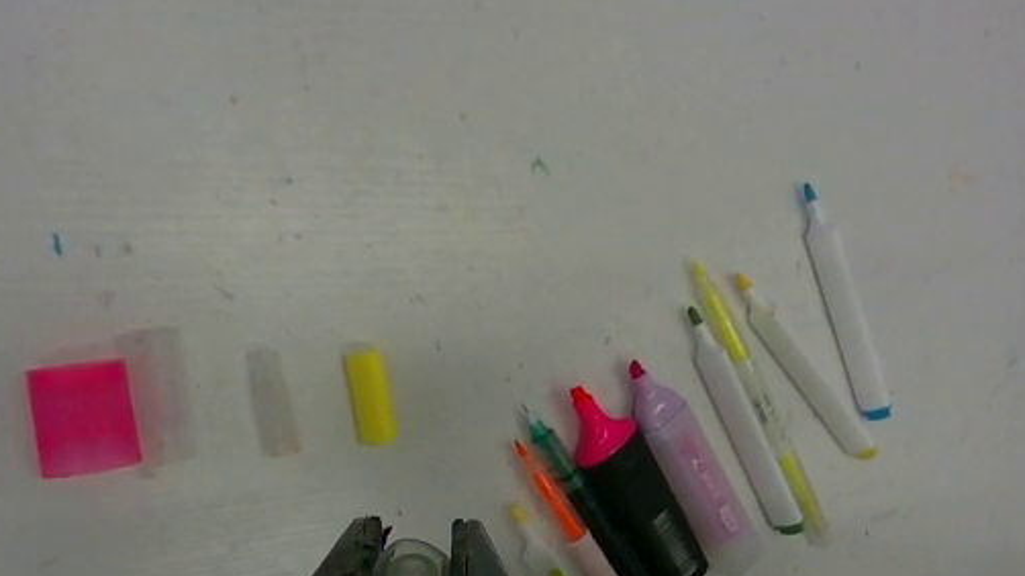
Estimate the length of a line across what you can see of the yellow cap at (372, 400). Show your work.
Real size ≈ 3.3 cm
Edges: (362, 348), (381, 447)
Apparent size = √((381 - 362)² + (447 - 348)²) = 101 px
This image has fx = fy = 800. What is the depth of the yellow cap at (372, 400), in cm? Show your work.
Distance from the camera = focal length × real size / apparent size = 800 × 3.3 / 101 = 26.1 cm
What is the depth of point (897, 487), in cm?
37.8
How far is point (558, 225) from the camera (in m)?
0.29
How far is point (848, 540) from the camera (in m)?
0.37
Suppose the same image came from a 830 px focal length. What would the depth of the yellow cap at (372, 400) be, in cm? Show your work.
Distance from the camera = focal length × real size / apparent size = 830 × 3.3 / 101 = 27.1 cm
